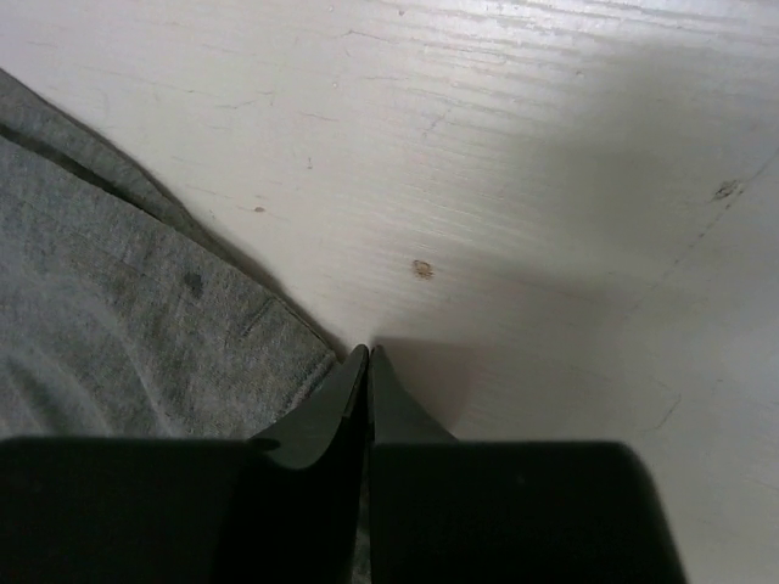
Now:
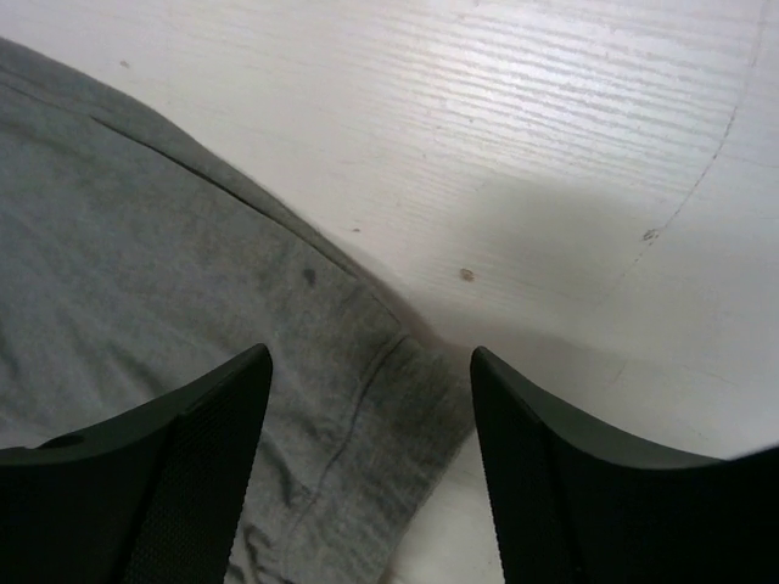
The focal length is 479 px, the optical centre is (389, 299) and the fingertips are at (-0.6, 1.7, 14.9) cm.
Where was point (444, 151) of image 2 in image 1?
[366, 72]
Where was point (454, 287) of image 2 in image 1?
[405, 288]
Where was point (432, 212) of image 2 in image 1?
[362, 173]
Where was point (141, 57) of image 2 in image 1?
out of view
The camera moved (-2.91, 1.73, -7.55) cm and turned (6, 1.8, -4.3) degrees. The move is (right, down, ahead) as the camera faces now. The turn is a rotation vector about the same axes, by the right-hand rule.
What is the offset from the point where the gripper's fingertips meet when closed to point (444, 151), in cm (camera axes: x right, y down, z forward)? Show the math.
Same point in image 1: (366, 72)
Lens distortion: small
Corrected for the turn = (366, 72) rotated by (-6, -1.8, 4.3) degrees = (367, 129)
Shift in x = 367 - 444 = -77 px
Pixels from centre = 367 - 389 = -22 px
Depth = (focal length * move right - pixels from centre * move ahead) / shift = (479 * (-2.91) - (-22) * (-7.55)) / (-77) = (-1393.89 - 166.1) / (-77) = -1559.99 / (-77) = 20.3 cm
Right of the camera = (x - centre x) * depth / focal length = (444 - 389) * 20.3 / 479 = 2.3 cm
Down from the camera = (y - centre y) * depth / focal length = (151 - 299) * 20.3 / 479 = -6.3 cm
From the fingertips = (right, down, depth) - fingertips = (2.3, -6.3, 20.3) - (-0.6, 1.7, 14.9) = (2.9, -8.0, 5.4) cm
Would the fingertips close on that exact spot? no
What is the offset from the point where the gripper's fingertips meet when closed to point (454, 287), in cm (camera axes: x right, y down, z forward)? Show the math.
Same point in image 1: (405, 288)
Lens distortion: small
Corrected for the turn = (405, 288) rotated by (-6, -1.8, 4.3) degrees = (389, 339)
Shift in x = 389 - 454 = -65 px
Pixels from centre = 389 - 389 = 0 px
Depth = (focal length * move right - pixels from centre * move ahead) / shift = (479 * (-2.91) - 0 * (-7.55)) / (-65) = (-1393.89 - 0) / (-65) = -1393.89 / (-65) = 21.4 cm
Right of the camera = (x - centre x) * depth / focal length = (454 - 389) * 21.4 / 479 = 2.9 cm
Down from the camera = (y - centre y) * depth / focal length = (287 - 299) * 21.4 / 479 = -0.5 cm
From the fingertips = (right, down, depth) - fingertips = (2.9, -0.5, 21.4) - (-0.6, 1.7, 14.9) = (3.5, -2.2, 6.5) cm
Would the fingertips close on that exact spot? no
